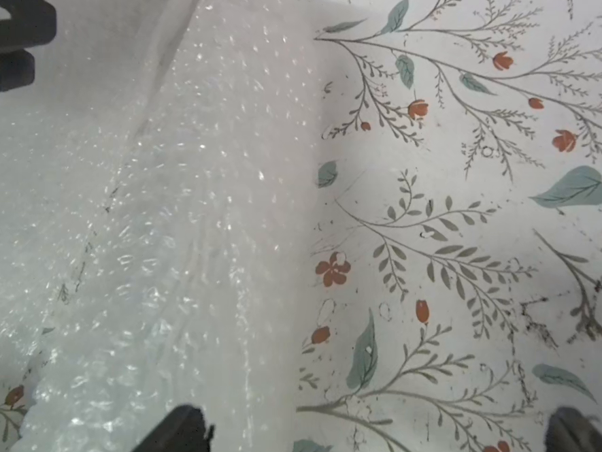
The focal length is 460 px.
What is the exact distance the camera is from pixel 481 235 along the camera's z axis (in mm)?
209

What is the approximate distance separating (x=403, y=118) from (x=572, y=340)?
132 mm

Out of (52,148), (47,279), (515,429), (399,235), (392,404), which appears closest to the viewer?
(515,429)

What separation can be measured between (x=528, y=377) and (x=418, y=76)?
156 millimetres

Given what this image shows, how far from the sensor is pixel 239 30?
22.4 cm

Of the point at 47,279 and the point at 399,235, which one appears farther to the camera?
the point at 47,279

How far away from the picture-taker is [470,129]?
8.96 inches

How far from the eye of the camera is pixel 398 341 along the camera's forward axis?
0.687 feet

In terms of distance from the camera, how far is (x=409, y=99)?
0.809 ft

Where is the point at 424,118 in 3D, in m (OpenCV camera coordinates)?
(0.069, -0.056, 0.240)

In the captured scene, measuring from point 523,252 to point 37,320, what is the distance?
26.5cm

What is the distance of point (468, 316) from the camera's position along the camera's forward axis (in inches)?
7.89

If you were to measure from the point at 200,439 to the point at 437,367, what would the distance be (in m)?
0.126

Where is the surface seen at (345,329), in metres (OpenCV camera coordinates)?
(0.023, 0.044, 0.220)

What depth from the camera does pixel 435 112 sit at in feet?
0.782

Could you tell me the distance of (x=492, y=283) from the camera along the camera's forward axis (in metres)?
0.200

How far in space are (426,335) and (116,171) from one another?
0.700 ft

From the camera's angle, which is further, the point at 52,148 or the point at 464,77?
the point at 52,148

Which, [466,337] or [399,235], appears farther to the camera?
[399,235]

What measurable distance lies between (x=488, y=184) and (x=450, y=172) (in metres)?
0.020

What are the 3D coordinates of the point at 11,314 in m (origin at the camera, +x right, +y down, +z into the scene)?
(-0.161, 0.045, 0.298)

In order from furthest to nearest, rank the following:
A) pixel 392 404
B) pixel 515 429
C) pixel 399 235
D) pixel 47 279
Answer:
1. pixel 47 279
2. pixel 399 235
3. pixel 392 404
4. pixel 515 429

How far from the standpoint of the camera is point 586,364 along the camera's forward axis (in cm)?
17.7
